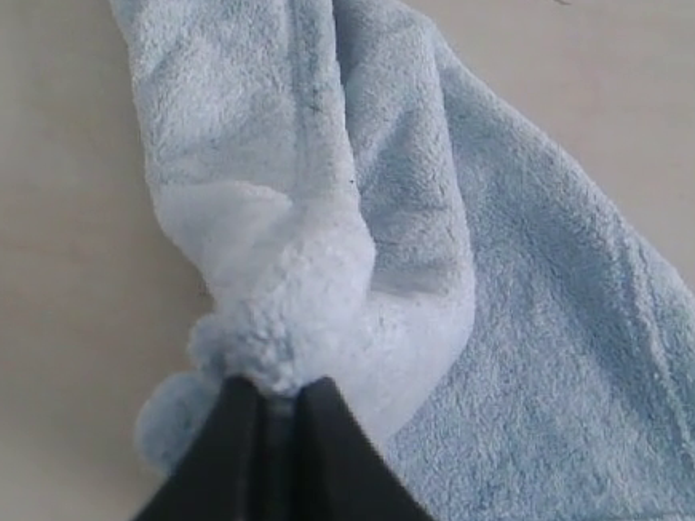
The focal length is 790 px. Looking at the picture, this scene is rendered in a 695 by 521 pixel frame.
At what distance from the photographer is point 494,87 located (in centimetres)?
38.7

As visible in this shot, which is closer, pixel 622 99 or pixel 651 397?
pixel 651 397

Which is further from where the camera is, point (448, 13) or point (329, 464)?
point (448, 13)

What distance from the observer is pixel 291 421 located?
0.346 ft

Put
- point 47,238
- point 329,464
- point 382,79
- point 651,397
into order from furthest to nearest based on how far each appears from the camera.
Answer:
point 47,238
point 382,79
point 651,397
point 329,464

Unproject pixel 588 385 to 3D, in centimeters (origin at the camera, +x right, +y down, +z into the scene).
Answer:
(9.0, 4.7, 30.9)

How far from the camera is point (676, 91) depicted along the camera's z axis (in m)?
0.374

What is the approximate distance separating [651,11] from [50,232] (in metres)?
0.313

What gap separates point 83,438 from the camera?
0.334m

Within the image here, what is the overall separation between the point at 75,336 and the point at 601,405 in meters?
0.224

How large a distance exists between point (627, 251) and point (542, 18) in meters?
0.145

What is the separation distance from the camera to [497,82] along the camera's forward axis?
1.273 ft

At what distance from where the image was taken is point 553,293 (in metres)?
0.324

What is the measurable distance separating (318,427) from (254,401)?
1.1cm

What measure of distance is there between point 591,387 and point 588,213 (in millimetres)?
69

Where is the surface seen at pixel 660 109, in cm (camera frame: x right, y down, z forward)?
(14.2, -6.9, 37.1)

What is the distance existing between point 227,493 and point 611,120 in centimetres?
33.0

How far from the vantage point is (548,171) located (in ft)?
1.095

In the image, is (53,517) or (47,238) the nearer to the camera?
(53,517)

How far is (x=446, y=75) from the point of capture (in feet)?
1.152

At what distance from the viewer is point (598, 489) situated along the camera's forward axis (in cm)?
29.3

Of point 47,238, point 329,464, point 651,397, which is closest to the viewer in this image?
point 329,464

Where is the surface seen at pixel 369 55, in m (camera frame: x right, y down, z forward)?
(0.010, -0.091, 0.348)
